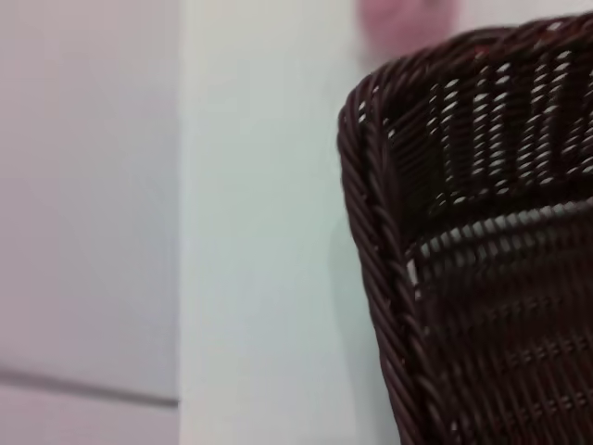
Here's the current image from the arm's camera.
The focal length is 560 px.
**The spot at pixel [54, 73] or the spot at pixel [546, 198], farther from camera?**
the spot at pixel [546, 198]

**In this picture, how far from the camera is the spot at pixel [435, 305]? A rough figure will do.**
382 mm

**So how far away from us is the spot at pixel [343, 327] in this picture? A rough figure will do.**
370 mm

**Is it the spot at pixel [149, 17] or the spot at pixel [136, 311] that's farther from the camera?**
the spot at pixel [149, 17]

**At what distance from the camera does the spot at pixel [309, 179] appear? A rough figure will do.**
414 mm

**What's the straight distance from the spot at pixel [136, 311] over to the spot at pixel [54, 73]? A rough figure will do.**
155 mm

